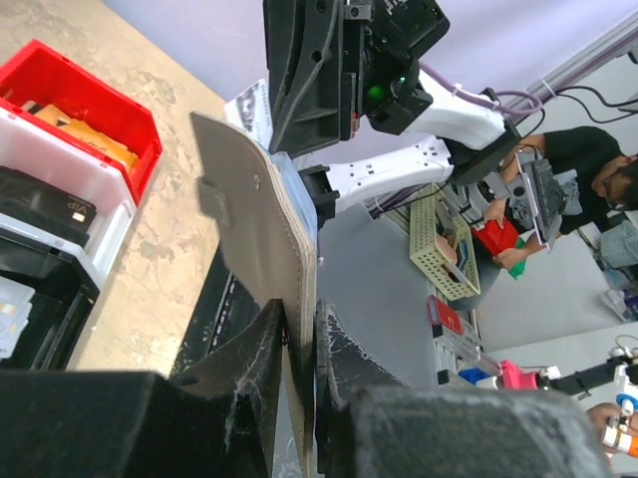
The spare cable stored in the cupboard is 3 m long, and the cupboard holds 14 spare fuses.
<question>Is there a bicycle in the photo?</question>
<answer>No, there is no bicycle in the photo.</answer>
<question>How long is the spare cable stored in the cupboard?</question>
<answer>3 m</answer>
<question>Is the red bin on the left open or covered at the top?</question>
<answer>The red bin is open at the top.</answer>
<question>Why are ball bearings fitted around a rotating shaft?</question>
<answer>They reduce friction so that the shaft can turn smoothly while being supported.</answer>
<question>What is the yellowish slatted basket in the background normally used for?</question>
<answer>It is normally used for holding and carrying loose items.</answer>
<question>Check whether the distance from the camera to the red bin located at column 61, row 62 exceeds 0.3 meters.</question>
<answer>yes</answer>
